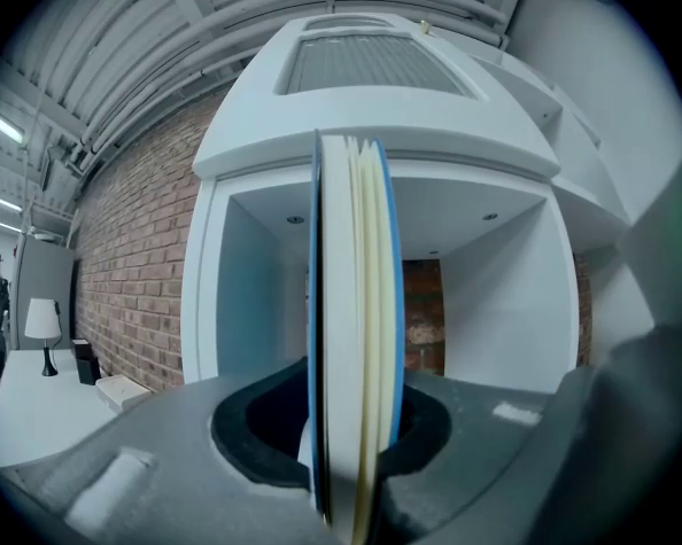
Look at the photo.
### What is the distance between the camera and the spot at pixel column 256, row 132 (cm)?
around 8.7 centimetres

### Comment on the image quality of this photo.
It is a wide fisheye view with strong curved distortion, dark corners and a slightly soft look.

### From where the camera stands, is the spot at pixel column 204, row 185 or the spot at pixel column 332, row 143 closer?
the spot at pixel column 332, row 143

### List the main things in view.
Book, gripper, white shelving unit, brick wall, lamp, white table

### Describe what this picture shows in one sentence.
A gripper holds a blue-covered book upright in front of a white shelving unit, with a brick wall and a white table with a lamp to the left.

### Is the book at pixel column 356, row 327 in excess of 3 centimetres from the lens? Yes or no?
yes

